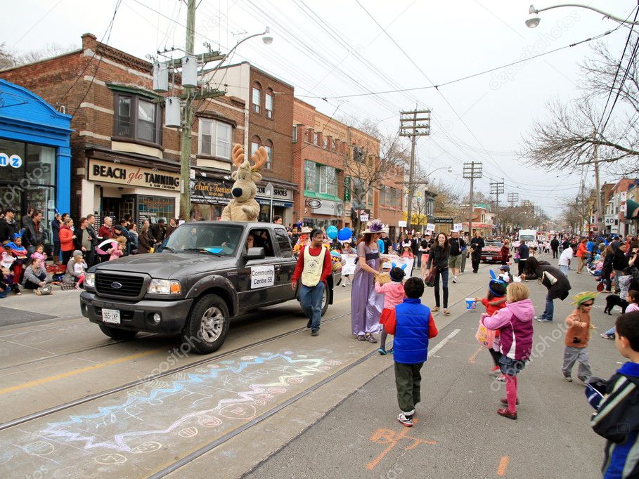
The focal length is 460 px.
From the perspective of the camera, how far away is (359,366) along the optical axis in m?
6.05

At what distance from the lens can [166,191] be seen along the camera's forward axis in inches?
838

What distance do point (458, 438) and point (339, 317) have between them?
551cm

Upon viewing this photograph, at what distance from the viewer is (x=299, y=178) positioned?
32439mm

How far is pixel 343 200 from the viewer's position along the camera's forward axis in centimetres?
3859

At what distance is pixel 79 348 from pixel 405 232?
25237 mm

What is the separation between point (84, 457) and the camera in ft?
11.4

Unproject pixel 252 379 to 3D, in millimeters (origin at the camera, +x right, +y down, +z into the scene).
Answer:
(-778, 1617, 5310)

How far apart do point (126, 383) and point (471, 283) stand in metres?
13.7

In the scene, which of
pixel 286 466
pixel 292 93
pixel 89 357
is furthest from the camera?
pixel 292 93

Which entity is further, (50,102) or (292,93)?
(292,93)

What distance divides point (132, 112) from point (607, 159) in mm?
19723

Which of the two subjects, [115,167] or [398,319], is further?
[115,167]

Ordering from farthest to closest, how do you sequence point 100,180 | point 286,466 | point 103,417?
point 100,180 → point 103,417 → point 286,466

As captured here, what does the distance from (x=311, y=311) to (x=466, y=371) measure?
2.69 m

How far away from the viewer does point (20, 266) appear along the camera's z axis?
11.3m

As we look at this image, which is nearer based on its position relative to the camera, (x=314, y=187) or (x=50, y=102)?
(x=50, y=102)

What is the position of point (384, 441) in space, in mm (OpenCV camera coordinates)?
(557, 1720, 3917)

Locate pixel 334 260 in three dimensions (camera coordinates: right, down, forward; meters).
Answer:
(0.34, 0.47, 10.54)

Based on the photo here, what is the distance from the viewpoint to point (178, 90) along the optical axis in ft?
69.4

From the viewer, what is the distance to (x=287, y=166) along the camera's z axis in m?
31.5

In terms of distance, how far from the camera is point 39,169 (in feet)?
54.0

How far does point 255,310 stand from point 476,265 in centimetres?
1523
